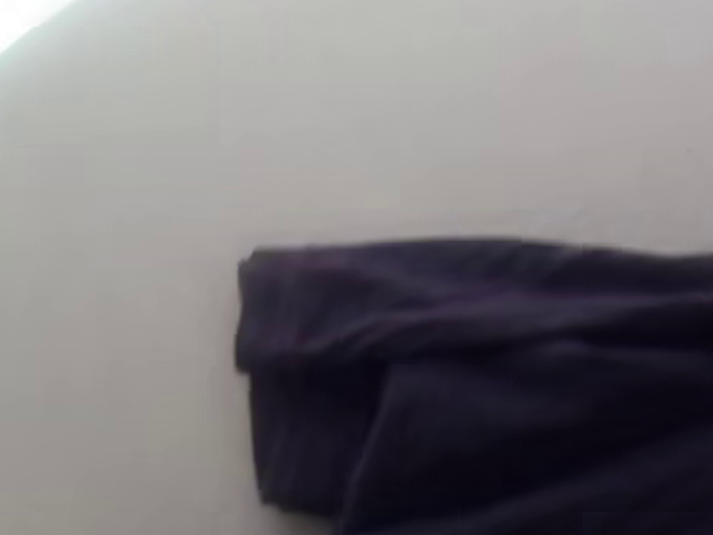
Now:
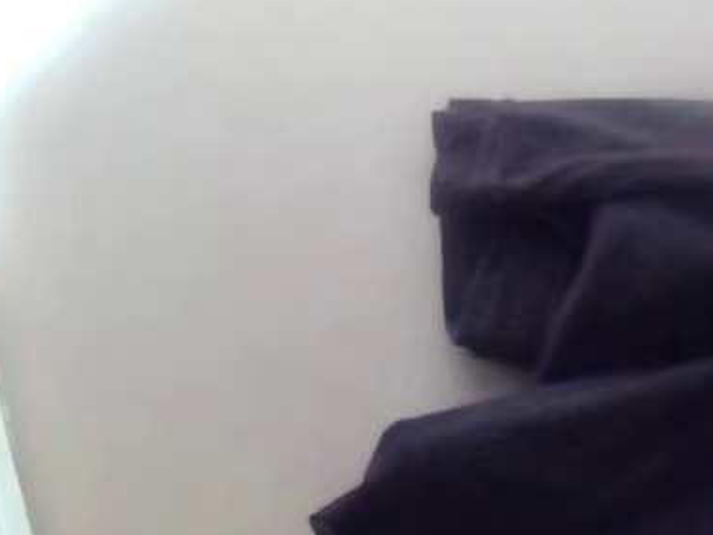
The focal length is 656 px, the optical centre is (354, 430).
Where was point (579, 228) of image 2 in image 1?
[374, 387]
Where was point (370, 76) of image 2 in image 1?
[184, 216]
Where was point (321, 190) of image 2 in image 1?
[140, 339]
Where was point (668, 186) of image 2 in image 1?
[455, 348]
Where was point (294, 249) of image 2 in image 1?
[119, 400]
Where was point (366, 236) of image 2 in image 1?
[183, 387]
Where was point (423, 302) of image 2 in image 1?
[237, 453]
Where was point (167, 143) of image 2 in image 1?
out of view
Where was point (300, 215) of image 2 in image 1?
[122, 365]
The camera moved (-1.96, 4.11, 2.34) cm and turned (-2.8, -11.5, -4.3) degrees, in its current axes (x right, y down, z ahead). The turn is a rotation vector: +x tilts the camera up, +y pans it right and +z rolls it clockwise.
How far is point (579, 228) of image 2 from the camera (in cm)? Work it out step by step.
Match in image 1: (374, 387)
Lens distortion: too large to triangulate
Estimated depth ≈ 19.0 cm
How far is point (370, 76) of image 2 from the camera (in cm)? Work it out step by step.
Match in image 1: (184, 216)
Lens distortion: too large to triangulate
Estimated depth ≈ 25.4 cm
